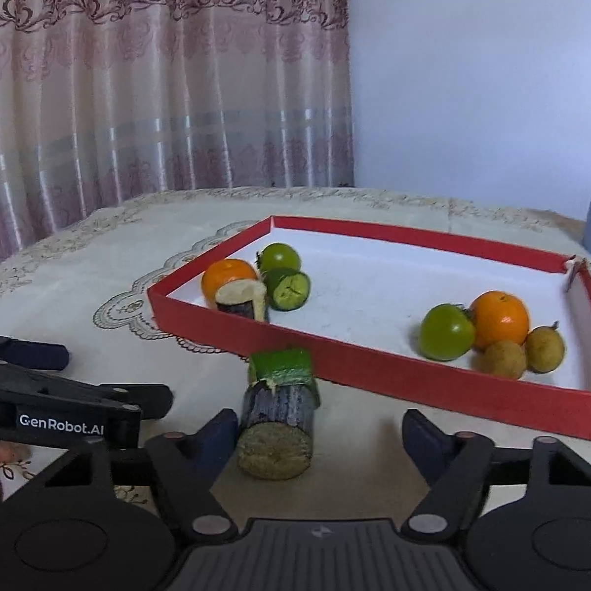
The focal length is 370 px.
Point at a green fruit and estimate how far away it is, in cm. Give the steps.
Pixel: (446, 331)
Endpoints: (418, 329), (475, 337)
Apparent span = √((475 - 418)² + (337 - 329)²) = 58 px
Physical span ≈ 3.4 cm
Distance from the camera = focal length · physical span / apparent span = 370 · 3.4 / 58 = 21.7 cm
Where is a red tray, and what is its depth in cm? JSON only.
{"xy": [422, 389], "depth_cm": 17.9}
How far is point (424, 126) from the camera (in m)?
1.010
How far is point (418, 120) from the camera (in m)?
1.013
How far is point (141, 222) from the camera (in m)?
0.519
